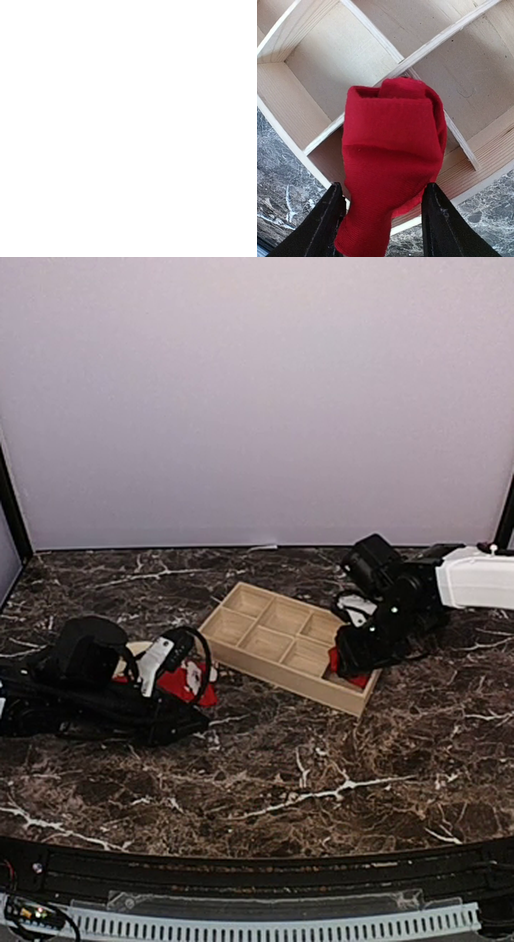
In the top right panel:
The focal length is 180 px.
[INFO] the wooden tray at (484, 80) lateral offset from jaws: right: 0.073 m
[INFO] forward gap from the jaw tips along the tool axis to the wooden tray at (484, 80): 0.068 m
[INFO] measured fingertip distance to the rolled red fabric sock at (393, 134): 0.029 m
